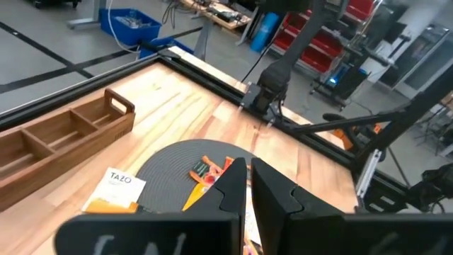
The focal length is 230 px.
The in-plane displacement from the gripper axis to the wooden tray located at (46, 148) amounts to 0.27 meters left and 0.08 meters down.
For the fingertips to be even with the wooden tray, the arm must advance 0.20 meters.
